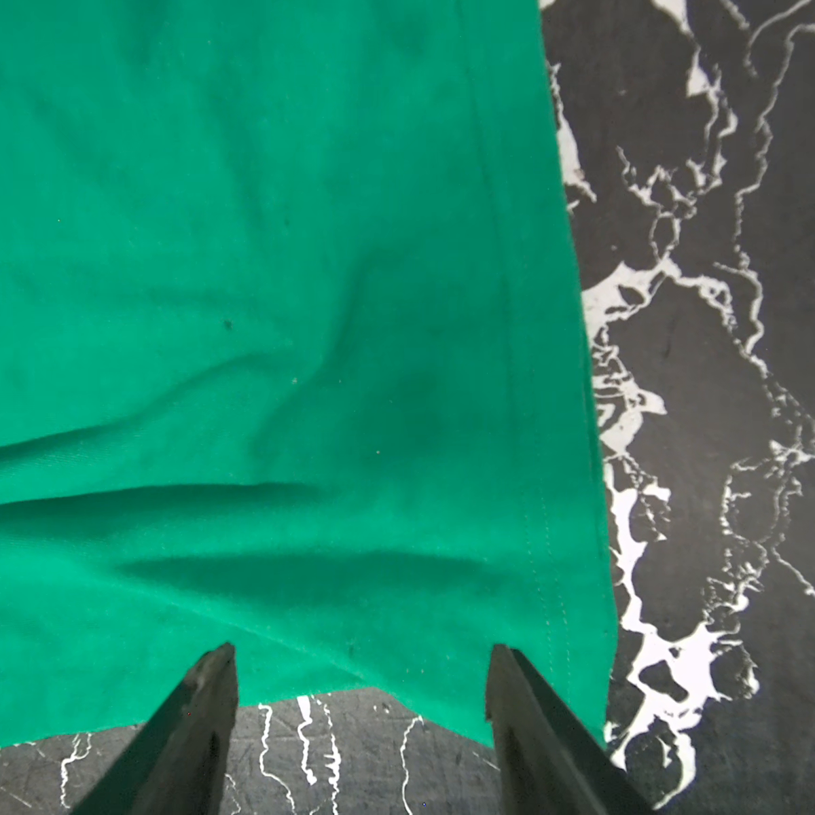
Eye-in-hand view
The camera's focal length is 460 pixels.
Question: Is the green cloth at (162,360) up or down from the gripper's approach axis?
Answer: It's up.

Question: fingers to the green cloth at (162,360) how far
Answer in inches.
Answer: 4.1 in, roughly.

